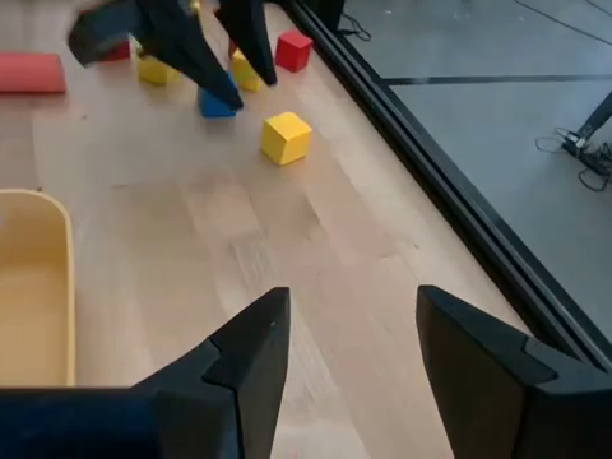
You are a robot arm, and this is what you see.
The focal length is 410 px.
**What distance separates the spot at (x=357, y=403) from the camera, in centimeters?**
24

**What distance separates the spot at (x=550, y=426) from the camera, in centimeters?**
5

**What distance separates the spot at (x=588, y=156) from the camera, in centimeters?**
217

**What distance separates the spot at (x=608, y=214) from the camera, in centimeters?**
191

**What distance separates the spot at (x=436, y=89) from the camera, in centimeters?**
234

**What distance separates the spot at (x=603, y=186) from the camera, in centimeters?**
207

